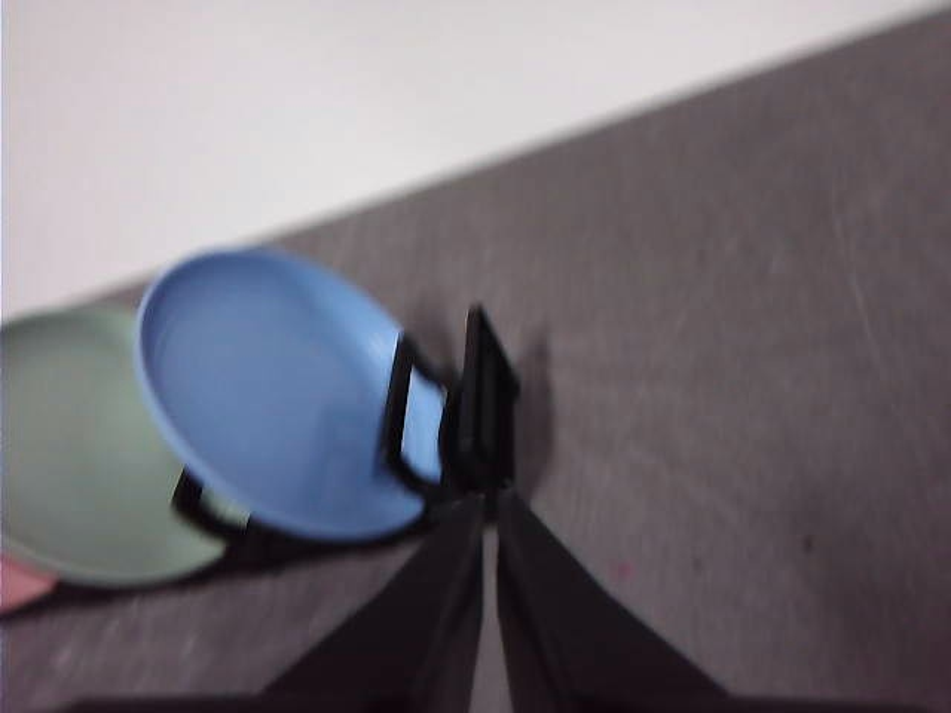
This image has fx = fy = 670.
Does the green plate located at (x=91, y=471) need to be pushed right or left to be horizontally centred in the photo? right
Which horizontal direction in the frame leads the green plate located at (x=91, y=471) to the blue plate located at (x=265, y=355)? right
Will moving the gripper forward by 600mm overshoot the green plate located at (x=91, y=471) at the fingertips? yes
